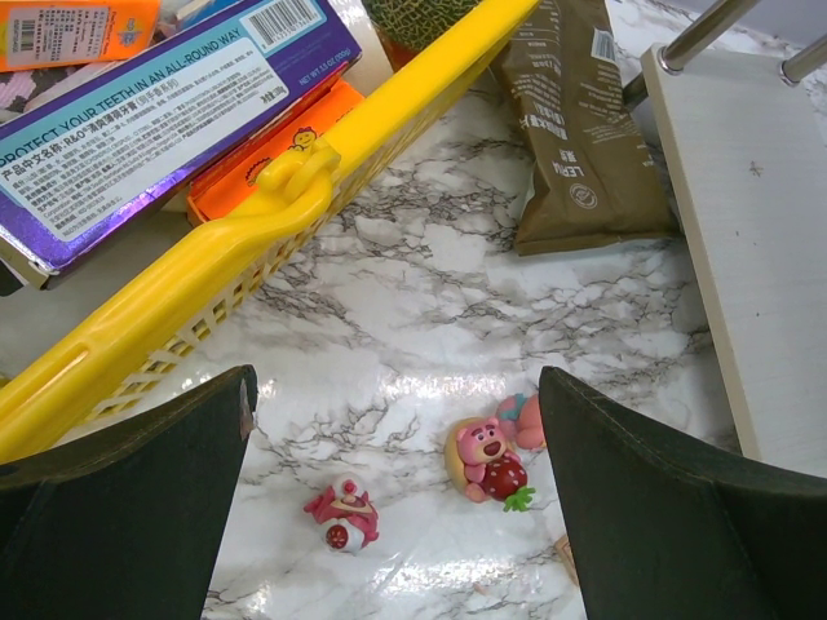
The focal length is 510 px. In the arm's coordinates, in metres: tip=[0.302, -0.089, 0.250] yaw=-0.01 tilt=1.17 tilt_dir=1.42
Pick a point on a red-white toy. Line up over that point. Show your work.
Red-white toy: pixel (345, 513)
Going straight down, the gripper lands at: (308, 427)
Gap right in the image ≈ 0.021 m
Gap up in the image ≈ -0.055 m
Image right, in the arm's axes = (cos(yaw), sin(yaw)) = (cos(-0.01), sin(-0.01)) = (1.000, -0.010)
Image up, in the arm's axes = (-sin(yaw), cos(yaw)) = (0.010, 1.000)
Move = gap right × image right + gap up × image up = 0.021 × (1.000, -0.010) + (-0.055) × (0.010, 1.000) = (0.020, -0.055) m
New position = tip + move = (0.302, -0.089) + (0.020, -0.055) = (0.322, -0.144) m
Distance to move = √(0.020² + (-0.055)²) = 0.059 m
Lined up before moving (within 0.02 m)? 0.059 ≥ 0.02, so no
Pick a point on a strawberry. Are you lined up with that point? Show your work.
Strawberry: pixel (504, 483)
Going straight down, the gripper lands at: (308, 427)
Gap right in the image ≈ 0.128 m
Gap up in the image ≈ -0.040 m
Image right, in the arm's axes = (cos(yaw), sin(yaw)) = (cos(-0.01), sin(-0.01)) = (1.000, -0.010)
Image up, in the arm's axes = (-sin(yaw), cos(yaw)) = (0.010, 1.000)
Move = gap right × image right + gap up × image up = 0.128 × (1.000, -0.010) + (-0.040) × (0.010, 1.000) = (0.128, -0.041) m
New position = tip + move = (0.302, -0.089) + (0.128, -0.041) = (0.430, -0.130) m
Distance to move = √(0.128² + (-0.041)²) = 0.134 m
Lined up (within 0.02 m)? 0.134 ≥ 0.02, so no
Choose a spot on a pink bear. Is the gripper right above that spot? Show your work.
Pink bear: pixel (518, 412)
Going straight down, the gripper lands at: (308, 427)
Gap right in the image ≈ 0.159 m
Gap up in the image ≈ 0.012 m
Image right, in the arm's axes = (cos(yaw), sin(yaw)) = (cos(-0.01), sin(-0.01)) = (1.000, -0.010)
Image up, in the arm's axes = (-sin(yaw), cos(yaw)) = (0.010, 1.000)
Move = gap right × image right + gap up × image up = 0.159 × (1.000, -0.010) + 0.012 × (0.010, 1.000) = (0.159, 0.010) m
New position = tip + move = (0.302, -0.089) + (0.159, 0.010) = (0.461, -0.079) m
Distance to move = √(0.159² + 0.010²) = 0.159 m
Lined up (within 0.02 m)? 0.159 ≥ 0.02, so no
